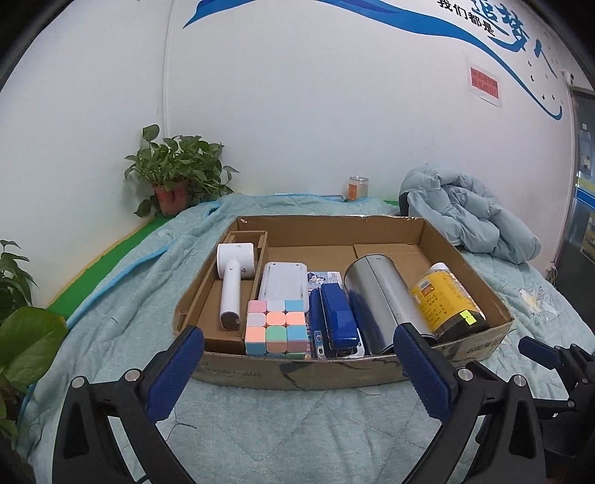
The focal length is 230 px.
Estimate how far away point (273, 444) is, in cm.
19.6
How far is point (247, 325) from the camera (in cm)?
23.0
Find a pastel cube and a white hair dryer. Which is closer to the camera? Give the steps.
Pastel cube: at (275, 333), depth ≈ 22.3 cm
White hair dryer: at (234, 257), depth ≈ 38.0 cm
Compare the depths: 22.3 < 38.0
Closer to the camera: pastel cube
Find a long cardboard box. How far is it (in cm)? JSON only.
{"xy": [323, 242], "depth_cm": 59.4}
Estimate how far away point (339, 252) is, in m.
0.565
